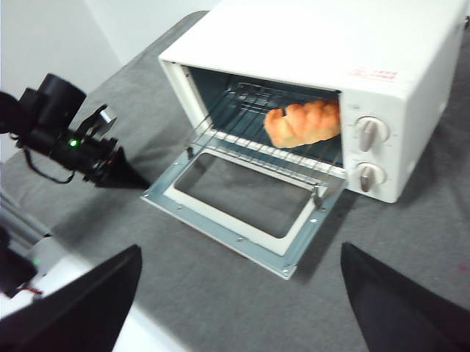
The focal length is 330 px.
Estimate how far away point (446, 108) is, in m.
0.54
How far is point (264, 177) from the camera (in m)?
0.56
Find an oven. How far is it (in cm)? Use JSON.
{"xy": [258, 56], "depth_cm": 42.1}
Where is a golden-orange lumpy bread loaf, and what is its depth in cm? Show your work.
Pixel: (307, 124)
Edges: (299, 104), (307, 144)
Size in pixels = √((307 − 299)² + (144 − 104)²) = 41 px
True size ≈ 5.6 cm
Depth = focal length × true size ÷ size in pixels = 330 × 5.6 ÷ 41 = 45.1 cm
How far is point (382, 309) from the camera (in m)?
0.09
